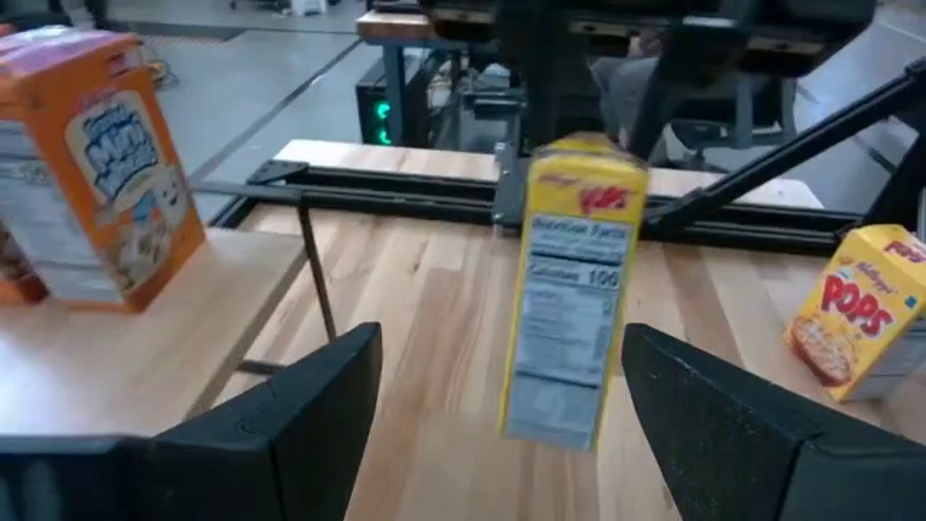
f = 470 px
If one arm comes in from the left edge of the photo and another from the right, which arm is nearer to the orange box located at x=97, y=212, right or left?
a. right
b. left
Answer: b.
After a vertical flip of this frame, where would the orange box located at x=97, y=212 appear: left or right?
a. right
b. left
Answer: b.
